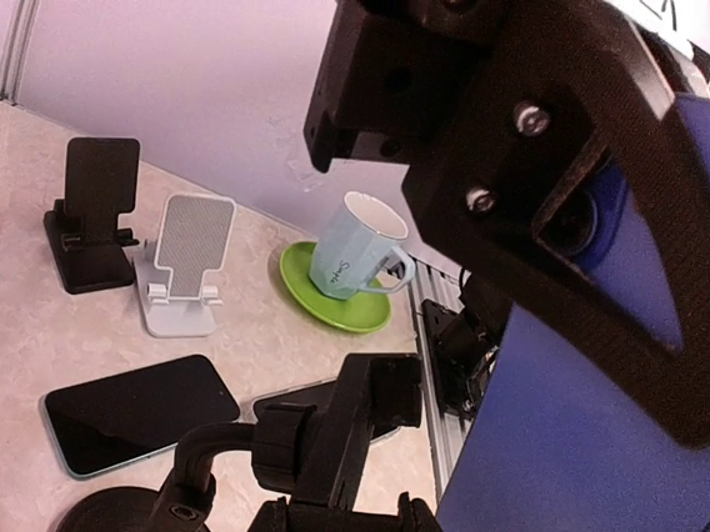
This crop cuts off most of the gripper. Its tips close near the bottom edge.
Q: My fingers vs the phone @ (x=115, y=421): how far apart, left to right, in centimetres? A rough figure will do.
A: left by 16 centimetres
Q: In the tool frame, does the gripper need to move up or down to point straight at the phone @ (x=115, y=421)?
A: down
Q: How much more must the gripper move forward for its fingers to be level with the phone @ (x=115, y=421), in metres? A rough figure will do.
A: 0.15 metres
